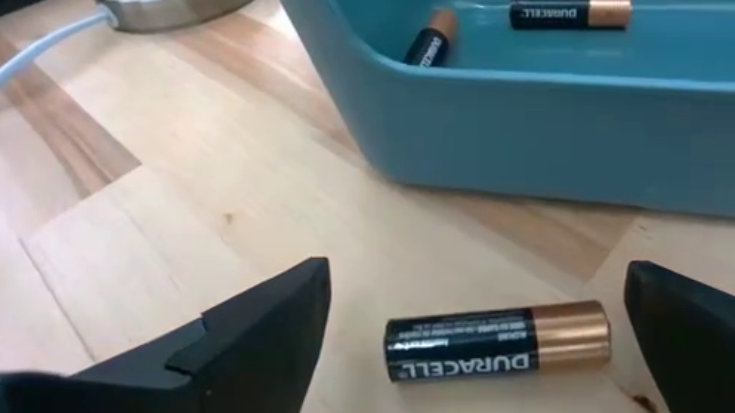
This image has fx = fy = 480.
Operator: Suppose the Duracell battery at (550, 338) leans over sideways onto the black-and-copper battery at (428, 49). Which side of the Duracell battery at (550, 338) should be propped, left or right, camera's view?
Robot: left
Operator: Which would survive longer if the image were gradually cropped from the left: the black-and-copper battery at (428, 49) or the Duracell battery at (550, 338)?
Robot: the Duracell battery
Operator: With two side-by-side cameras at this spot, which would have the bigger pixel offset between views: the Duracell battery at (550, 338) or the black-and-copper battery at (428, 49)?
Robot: the Duracell battery
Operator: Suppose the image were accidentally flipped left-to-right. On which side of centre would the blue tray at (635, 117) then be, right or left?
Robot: left
